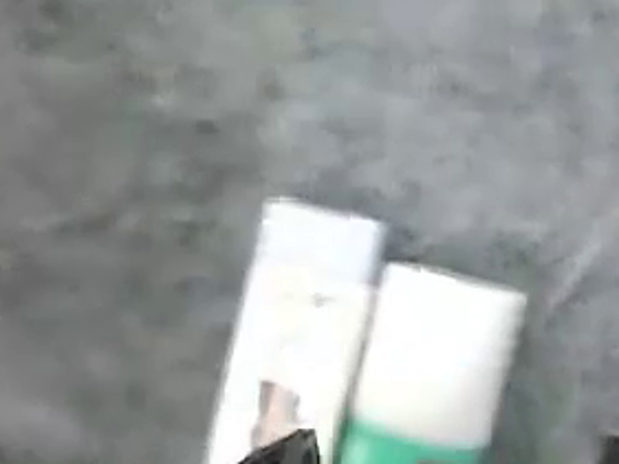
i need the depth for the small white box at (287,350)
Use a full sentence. The camera is separated from the small white box at (287,350) by 14.7 centimeters.
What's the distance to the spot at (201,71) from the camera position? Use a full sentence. The estimated depth of the spot at (201,71) from the camera is 15.2 centimeters.
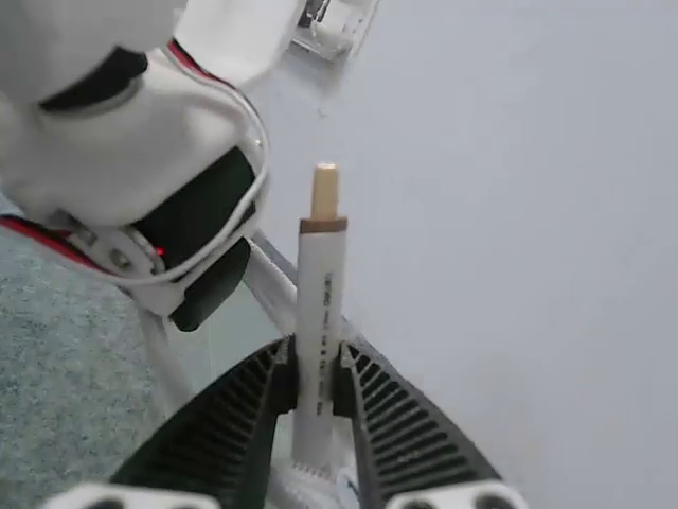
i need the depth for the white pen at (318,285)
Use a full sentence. The camera is separated from the white pen at (318,285) by 11.3 centimeters.
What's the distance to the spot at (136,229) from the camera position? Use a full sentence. The estimated depth of the spot at (136,229) from the camera is 10.9 centimeters.
